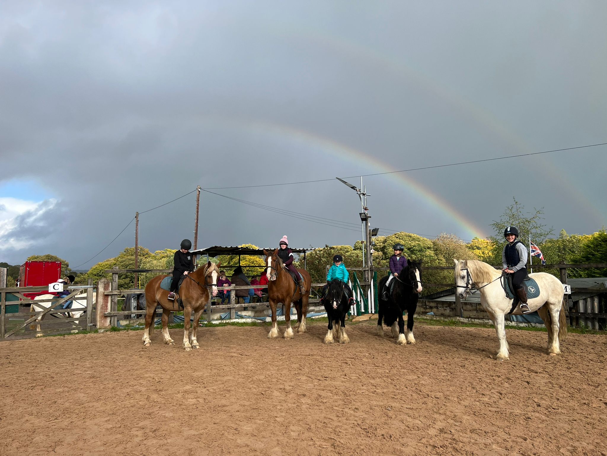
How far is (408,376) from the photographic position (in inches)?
250

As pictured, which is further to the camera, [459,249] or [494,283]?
[459,249]

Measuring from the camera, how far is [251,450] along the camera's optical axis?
12.2 ft

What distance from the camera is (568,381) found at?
5953mm

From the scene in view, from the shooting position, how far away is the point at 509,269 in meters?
7.75

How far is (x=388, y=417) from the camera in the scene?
4.55 m

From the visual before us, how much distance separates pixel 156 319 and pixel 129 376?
7396 mm

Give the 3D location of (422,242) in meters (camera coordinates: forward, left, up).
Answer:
(43.03, -13.52, -1.63)

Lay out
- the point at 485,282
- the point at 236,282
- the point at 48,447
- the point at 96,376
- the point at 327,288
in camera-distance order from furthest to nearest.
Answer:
the point at 236,282 > the point at 327,288 > the point at 485,282 > the point at 96,376 > the point at 48,447

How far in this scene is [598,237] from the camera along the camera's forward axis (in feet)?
93.2

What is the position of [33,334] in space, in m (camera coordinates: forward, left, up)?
(10.61, 7.54, -2.98)

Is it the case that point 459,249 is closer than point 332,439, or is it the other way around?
point 332,439

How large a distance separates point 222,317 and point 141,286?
78.1 ft

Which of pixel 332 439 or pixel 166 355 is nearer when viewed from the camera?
pixel 332 439

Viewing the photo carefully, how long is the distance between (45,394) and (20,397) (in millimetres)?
305

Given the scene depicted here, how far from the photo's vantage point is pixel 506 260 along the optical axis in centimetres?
805

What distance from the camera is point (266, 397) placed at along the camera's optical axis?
5.32 metres

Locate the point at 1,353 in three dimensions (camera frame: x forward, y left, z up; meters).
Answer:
(8.56, 6.81, -2.82)

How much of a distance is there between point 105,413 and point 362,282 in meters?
12.5

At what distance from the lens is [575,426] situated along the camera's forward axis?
4.30m

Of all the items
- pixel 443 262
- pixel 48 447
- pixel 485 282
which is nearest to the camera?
pixel 48 447

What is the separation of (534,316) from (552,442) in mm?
9026

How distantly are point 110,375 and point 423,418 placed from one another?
17.0 ft
